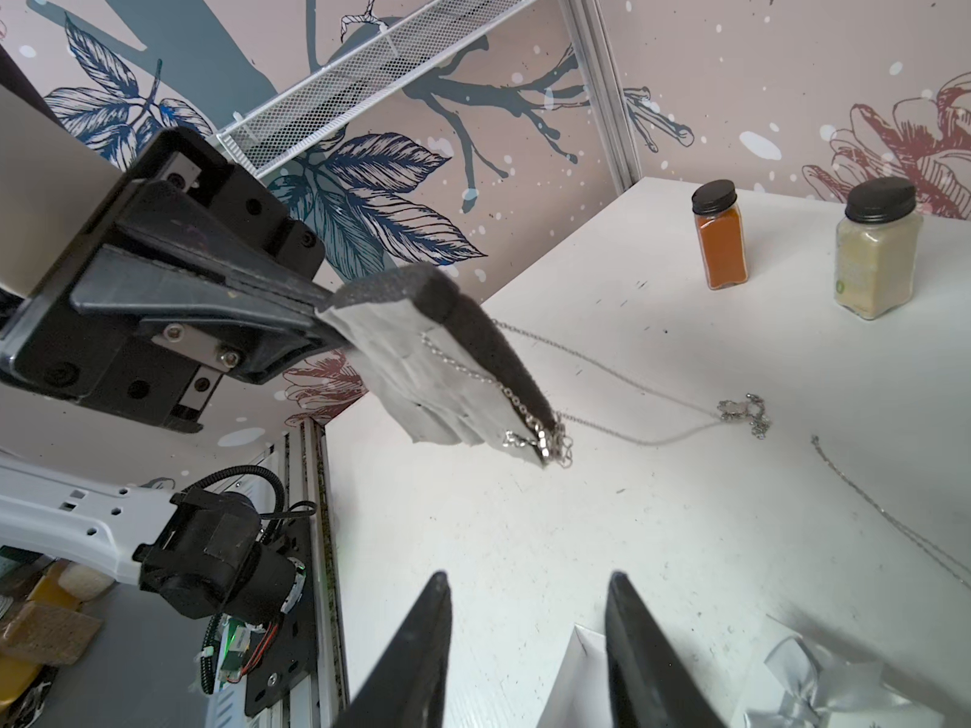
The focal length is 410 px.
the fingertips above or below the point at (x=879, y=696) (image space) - Above
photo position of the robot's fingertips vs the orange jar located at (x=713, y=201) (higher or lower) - Lower
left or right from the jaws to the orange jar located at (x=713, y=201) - Right
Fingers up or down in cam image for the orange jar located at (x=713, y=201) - Up
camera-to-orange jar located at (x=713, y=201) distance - 0.417 m
